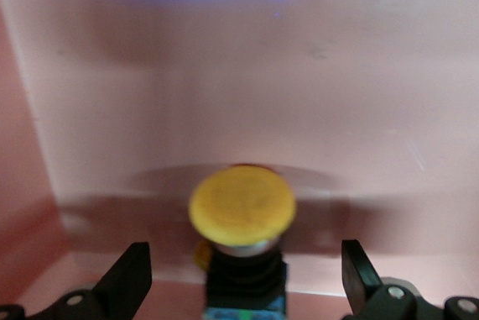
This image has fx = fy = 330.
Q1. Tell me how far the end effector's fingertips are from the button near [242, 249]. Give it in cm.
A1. 4.4

